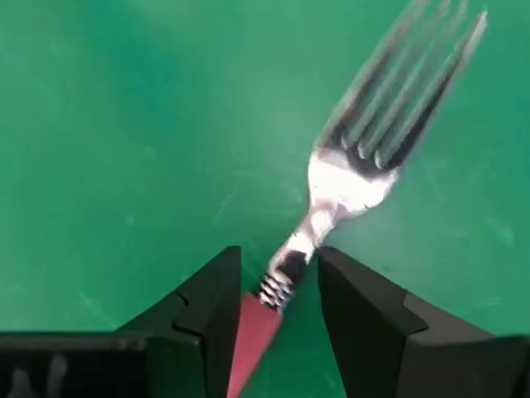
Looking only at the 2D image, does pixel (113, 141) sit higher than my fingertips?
yes

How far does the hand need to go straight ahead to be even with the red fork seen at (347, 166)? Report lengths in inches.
about 0.6 inches

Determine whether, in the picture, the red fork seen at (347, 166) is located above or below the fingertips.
above

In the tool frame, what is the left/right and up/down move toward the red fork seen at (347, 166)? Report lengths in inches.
0.8 inches right; 1.0 inches up

